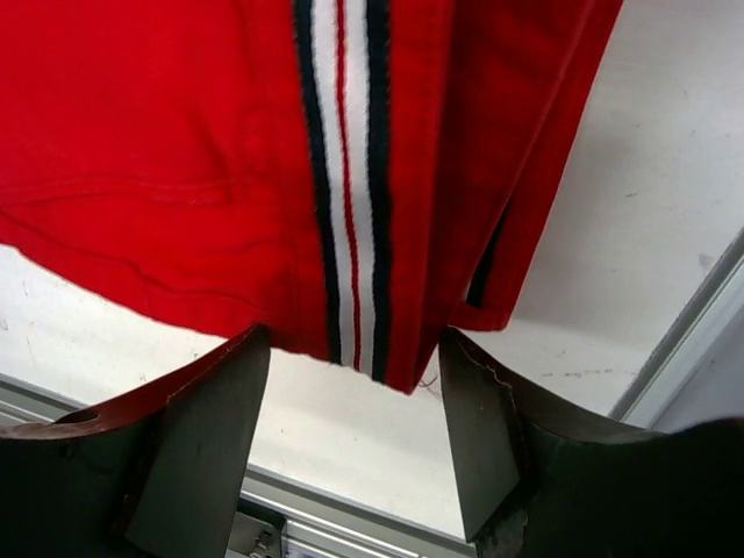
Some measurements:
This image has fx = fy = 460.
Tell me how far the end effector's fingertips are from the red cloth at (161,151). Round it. 9 cm
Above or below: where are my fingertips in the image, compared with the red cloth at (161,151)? below
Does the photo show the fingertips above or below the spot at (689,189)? below
